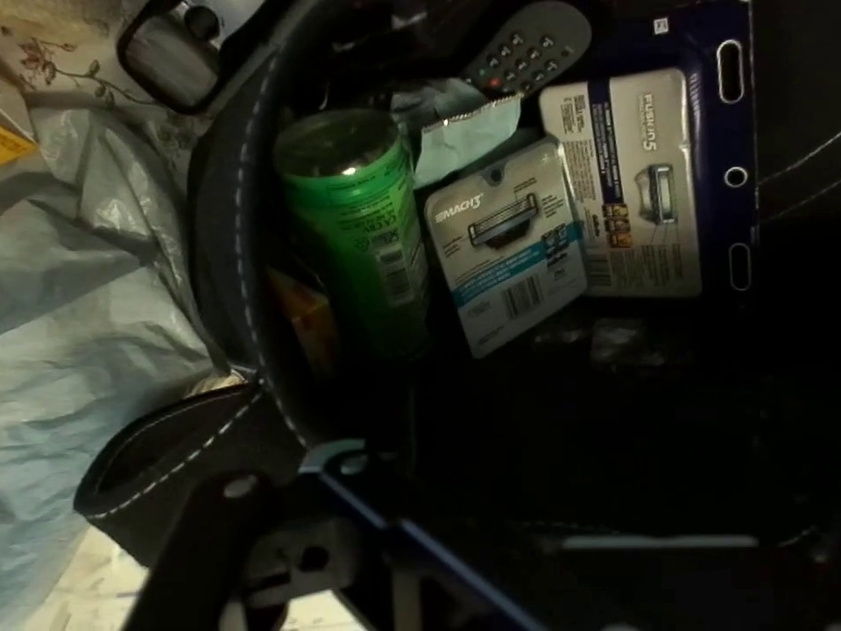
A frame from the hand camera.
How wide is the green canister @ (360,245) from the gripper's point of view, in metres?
about 0.066 m
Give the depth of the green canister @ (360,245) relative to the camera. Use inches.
about 13.3 in
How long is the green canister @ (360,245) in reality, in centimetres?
about 15.4 cm
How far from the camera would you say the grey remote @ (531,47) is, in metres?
about 0.355 m
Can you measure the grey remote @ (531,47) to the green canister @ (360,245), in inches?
about 5.7 in
